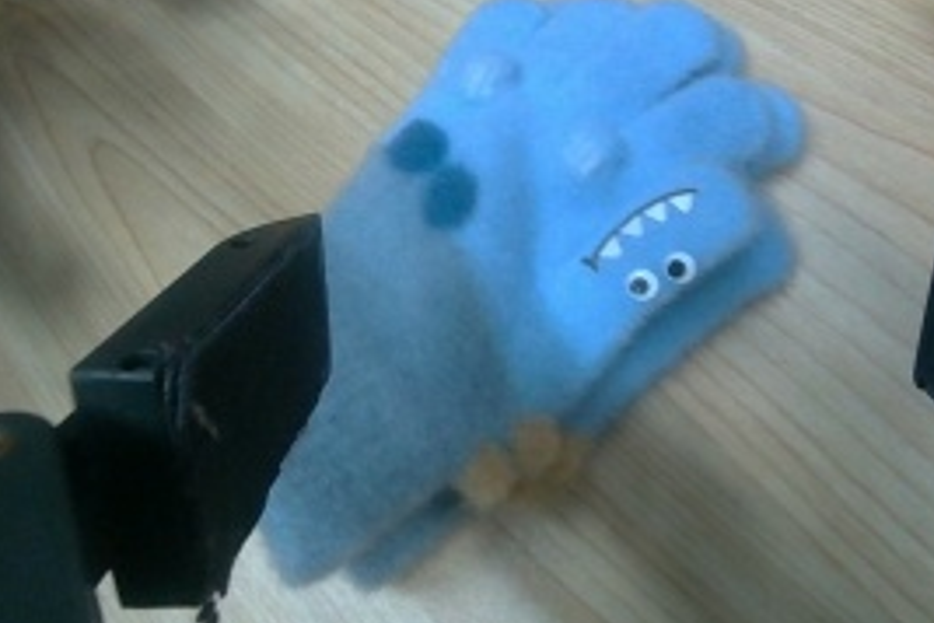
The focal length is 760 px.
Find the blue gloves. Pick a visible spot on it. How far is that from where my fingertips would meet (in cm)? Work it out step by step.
Where the fingertips would meet: pixel (608, 271), depth ≈ 11.2 cm
Blue gloves: pixel (543, 264), depth ≈ 15.3 cm
Ahead = object depth - fingertip depth = 15.3 - 11.2 = 4.1 cm
Right of the fingertips ≈ -1.0 cm
Down from the fingertips ≈ 0.1 cm
Distance = √(ahead² + right² + down²) = √(4.1² + (-1.0)² + 0.1²) = 4.2 cm
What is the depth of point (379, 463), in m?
0.133
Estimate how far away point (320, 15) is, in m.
0.211
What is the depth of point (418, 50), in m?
0.199
